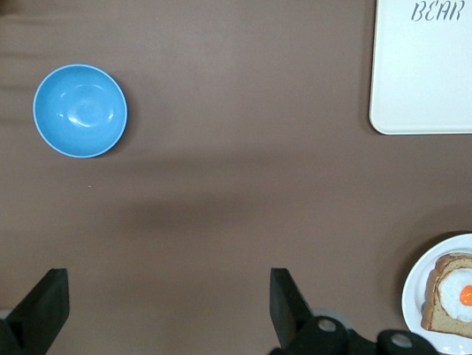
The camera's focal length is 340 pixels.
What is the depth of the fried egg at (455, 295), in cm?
58.1
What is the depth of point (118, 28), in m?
0.524
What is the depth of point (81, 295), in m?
0.589
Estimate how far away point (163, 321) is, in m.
0.601
